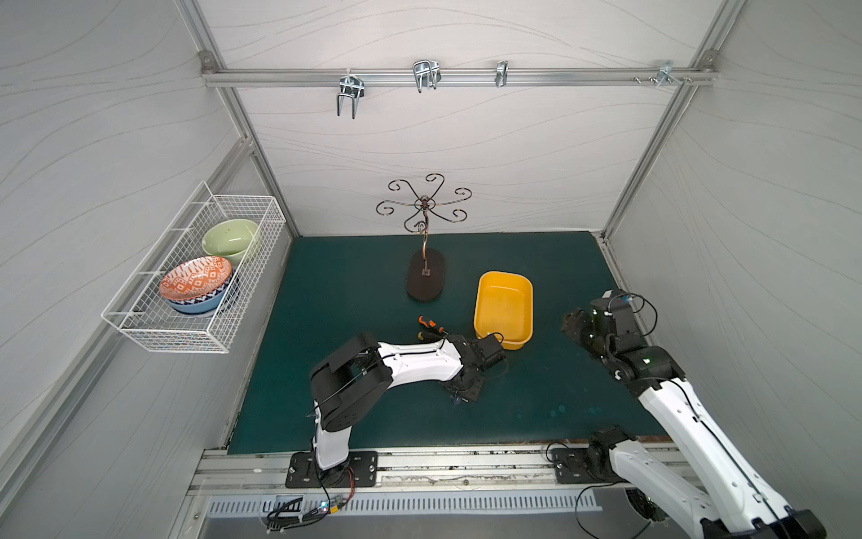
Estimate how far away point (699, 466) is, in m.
0.450
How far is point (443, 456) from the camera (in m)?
0.775
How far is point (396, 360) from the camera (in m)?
0.511
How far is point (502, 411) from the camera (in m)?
0.843
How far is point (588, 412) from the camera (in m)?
0.834
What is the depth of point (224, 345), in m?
0.598
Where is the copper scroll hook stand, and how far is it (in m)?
(417, 222), 0.798 m
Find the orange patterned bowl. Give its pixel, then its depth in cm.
(206, 274), 65.7 cm
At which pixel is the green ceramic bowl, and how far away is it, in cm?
(231, 238), 75.0 cm
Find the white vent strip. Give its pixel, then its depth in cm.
(511, 501), 71.6 cm
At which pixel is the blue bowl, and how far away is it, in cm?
(208, 302), 58.1 cm
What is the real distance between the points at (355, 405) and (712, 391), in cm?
87.4
